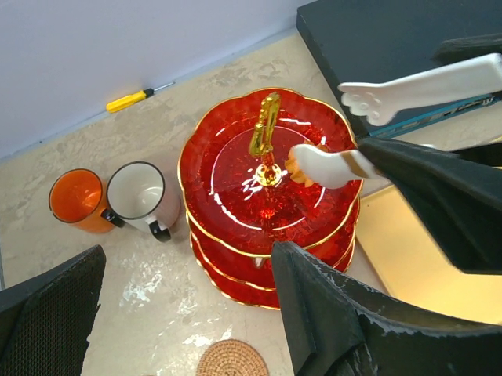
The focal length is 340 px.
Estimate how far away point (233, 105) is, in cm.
32.2
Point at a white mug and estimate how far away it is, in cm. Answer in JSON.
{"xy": [143, 197], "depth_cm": 53.3}
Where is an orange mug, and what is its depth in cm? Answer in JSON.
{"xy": [78, 200], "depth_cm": 55.5}
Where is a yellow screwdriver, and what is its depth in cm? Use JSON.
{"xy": [124, 102], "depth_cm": 65.8}
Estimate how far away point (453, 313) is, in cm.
43.6
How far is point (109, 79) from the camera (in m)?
0.62
